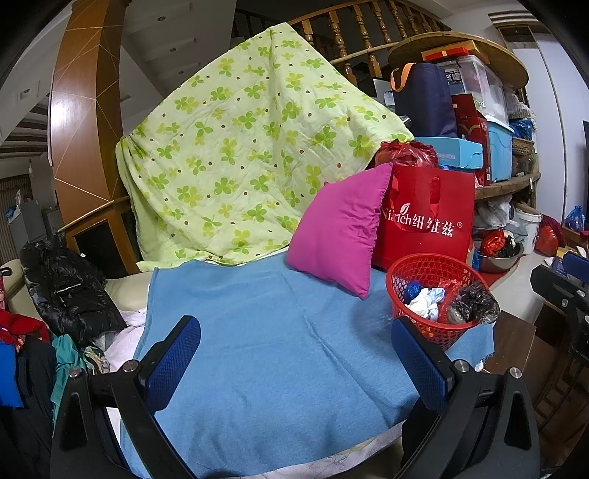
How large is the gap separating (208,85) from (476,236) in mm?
1841

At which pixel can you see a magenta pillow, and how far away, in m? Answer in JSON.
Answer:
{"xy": [338, 225], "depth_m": 0.633}

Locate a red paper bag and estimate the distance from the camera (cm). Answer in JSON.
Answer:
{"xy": [430, 221], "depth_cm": 50.5}

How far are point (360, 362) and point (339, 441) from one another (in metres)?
0.174

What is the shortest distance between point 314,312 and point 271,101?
1.090 meters

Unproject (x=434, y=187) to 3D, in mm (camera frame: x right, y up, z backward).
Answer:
(354, 163, -471)

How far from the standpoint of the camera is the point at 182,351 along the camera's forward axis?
0.090 metres

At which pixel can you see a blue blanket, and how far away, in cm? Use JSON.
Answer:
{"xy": [257, 331], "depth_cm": 54.9}

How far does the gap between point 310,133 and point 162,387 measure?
3.269 feet

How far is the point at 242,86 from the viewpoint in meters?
0.981

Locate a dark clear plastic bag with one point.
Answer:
(472, 304)

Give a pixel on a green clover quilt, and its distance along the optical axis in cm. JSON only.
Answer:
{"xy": [240, 147], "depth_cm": 108.0}

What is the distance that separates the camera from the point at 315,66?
2.901 feet

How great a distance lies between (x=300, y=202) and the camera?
1.111 meters

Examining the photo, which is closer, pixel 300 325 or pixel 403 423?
pixel 403 423

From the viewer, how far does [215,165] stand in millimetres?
1069

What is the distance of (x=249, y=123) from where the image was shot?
105.5 cm

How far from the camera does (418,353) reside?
3.08 inches

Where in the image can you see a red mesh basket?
[401, 275]

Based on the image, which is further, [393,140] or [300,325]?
[393,140]

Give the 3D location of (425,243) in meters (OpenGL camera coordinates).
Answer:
(0.352, 0.024, -0.533)

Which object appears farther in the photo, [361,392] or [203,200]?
[203,200]

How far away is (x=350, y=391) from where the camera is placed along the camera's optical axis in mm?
342
